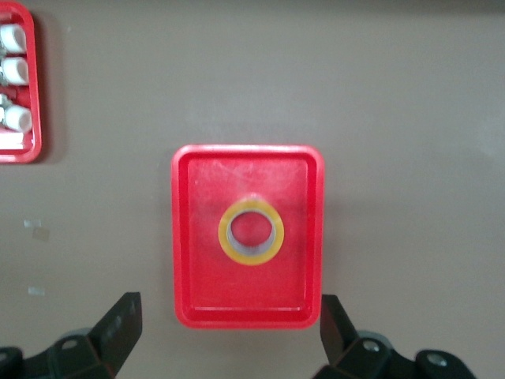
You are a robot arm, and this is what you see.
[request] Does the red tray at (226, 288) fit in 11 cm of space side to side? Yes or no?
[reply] no
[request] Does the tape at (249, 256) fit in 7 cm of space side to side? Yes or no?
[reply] no
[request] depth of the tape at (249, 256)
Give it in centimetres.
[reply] About 52.0 cm.
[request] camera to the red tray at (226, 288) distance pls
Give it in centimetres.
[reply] Estimated at 57.7 cm.
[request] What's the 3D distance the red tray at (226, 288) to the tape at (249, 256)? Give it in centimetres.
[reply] Somewhere around 10.3 cm.
